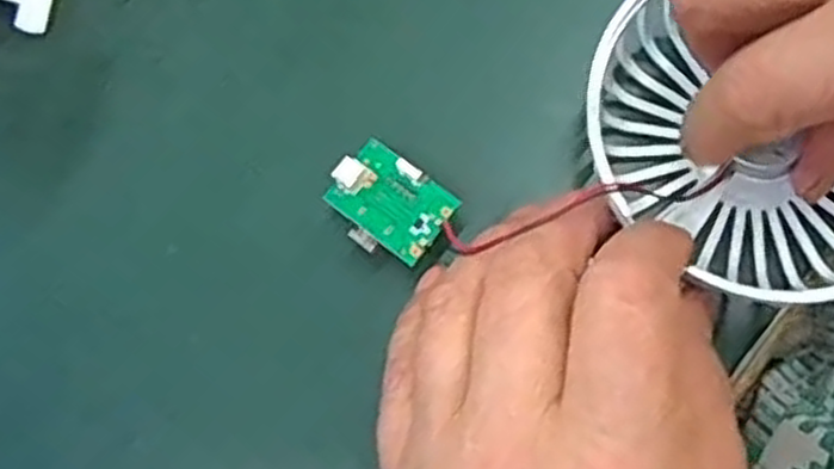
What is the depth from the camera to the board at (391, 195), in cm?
22.9
